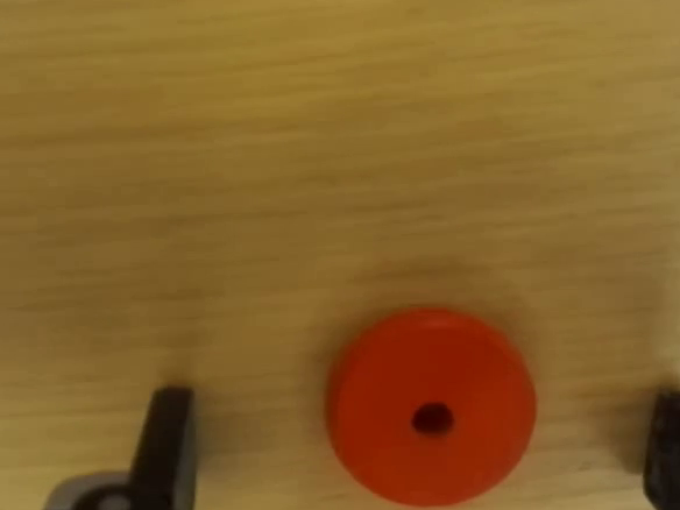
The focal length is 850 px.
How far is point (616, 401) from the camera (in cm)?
15.9
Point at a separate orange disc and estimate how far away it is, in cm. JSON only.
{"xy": [429, 389], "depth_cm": 14.8}
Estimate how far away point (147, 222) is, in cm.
14.7
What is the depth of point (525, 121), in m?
0.14
